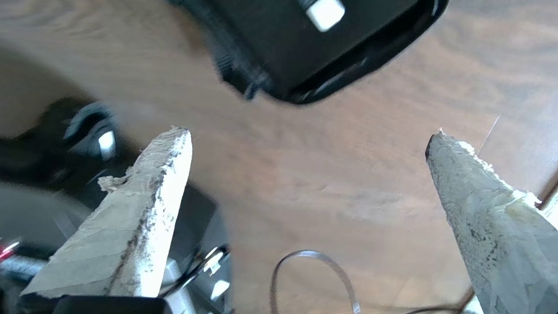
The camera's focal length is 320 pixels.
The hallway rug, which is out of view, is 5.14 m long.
> I want to know how far the point at (247, 220) is from the camera. [centimeters] Tell me briefly.
Roughly 66.8 centimeters from the viewpoint.
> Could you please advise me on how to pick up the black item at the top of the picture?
Grip it gently but firmly by an edge and lift it slowly, in case there is something fragile inside.
> Which of the case @ (282, 35) and the point at (59, 234) is at the greater distance from the camera? Answer in a sentence.
I'd go with the point at (59, 234).
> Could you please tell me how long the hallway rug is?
5.14 m
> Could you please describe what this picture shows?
Two gripper fingers wrapped in worn, whitish tape reach over a brown wood-look floor, with a black case-like item at the top, a thin curved loop at the bottom and some blurry dark items and cables on the left.
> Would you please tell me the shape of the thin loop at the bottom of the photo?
It is curved like an arch or an upside-down U.
